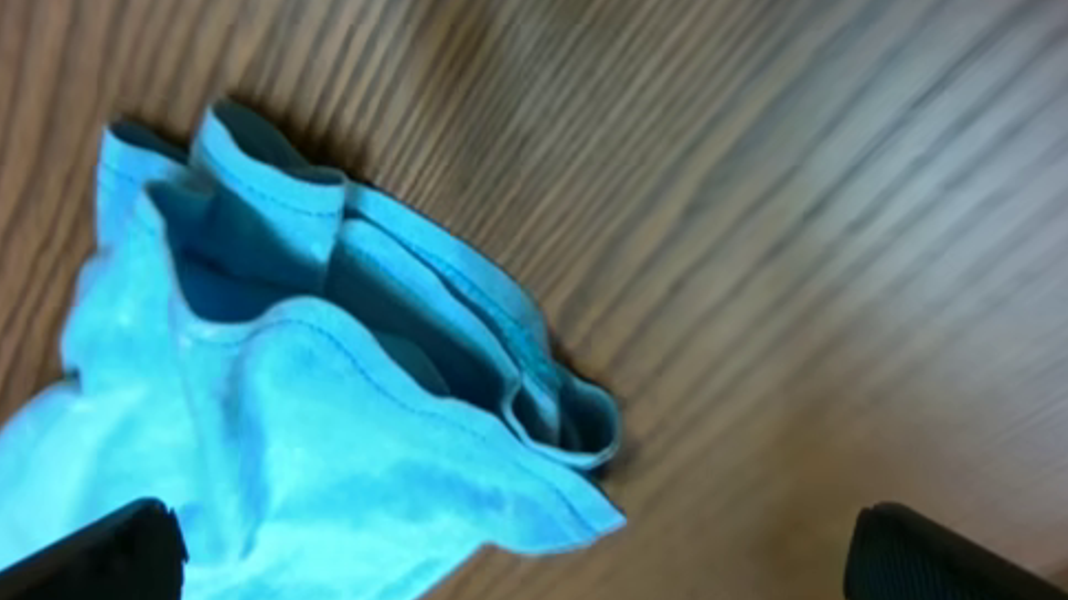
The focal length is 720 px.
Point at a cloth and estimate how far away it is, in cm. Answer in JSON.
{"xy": [316, 389], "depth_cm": 18.8}
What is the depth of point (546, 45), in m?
0.15
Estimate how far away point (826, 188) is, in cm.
15.9
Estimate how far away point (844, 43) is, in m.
0.14
